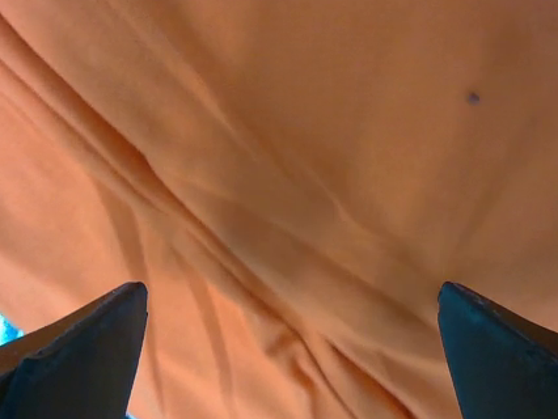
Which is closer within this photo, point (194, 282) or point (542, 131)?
point (542, 131)

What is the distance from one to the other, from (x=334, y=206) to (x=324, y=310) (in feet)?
0.120

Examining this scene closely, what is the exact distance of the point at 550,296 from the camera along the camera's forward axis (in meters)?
0.150

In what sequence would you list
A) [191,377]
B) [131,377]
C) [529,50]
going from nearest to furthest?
[529,50], [131,377], [191,377]

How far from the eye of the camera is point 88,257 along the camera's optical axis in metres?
0.172

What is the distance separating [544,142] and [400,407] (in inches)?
4.32

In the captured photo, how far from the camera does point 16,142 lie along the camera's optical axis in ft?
0.508

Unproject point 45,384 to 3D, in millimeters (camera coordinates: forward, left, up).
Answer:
(90, 41, -31)

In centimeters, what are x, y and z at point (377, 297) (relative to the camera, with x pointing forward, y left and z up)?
(16.0, -3.1, -2.8)

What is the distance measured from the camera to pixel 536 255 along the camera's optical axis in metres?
0.144

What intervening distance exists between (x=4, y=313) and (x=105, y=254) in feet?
0.181

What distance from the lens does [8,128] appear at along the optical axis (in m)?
0.153

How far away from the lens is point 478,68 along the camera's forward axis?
119 millimetres

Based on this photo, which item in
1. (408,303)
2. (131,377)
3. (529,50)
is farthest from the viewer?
(408,303)

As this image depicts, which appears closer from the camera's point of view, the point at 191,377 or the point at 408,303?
the point at 408,303

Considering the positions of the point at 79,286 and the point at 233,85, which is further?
the point at 79,286

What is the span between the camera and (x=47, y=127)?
0.149 meters

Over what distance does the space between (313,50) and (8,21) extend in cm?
8.0

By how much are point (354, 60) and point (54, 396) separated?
0.315 feet

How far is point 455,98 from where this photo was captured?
4.88 inches

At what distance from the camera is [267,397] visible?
19.5 centimetres

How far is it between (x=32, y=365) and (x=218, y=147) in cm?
7.5

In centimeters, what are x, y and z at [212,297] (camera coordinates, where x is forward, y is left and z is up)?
(17.4, 2.2, -3.0)
